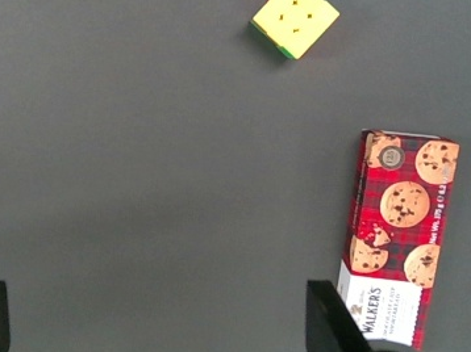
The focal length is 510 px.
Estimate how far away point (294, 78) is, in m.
0.525
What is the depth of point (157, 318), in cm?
57.4
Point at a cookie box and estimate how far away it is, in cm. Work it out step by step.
Position in the image: (407, 168)
Edge pixels: (376, 338), (412, 134)
Size in pixels = √((412 − 376)² + (338 − 134)²) = 207 px
True size ≈ 21.6 cm
Depth = focal length × true size ÷ size in pixels = 510 × 21.6 ÷ 207 = 53.2 cm
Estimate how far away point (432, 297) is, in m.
0.553
